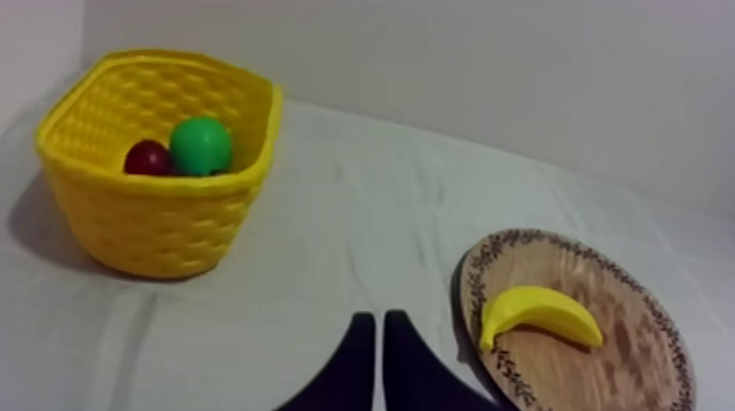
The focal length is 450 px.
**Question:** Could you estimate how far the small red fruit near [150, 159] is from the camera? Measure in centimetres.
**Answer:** 36.7 cm

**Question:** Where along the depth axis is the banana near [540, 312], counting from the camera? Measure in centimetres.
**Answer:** 36.9 cm

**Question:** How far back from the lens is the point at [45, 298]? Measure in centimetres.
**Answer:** 27.8 cm

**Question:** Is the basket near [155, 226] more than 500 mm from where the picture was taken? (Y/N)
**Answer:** N

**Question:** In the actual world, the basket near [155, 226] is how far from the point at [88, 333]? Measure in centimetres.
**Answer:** 9.8 cm

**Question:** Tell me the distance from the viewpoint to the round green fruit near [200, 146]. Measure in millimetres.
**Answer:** 394 mm

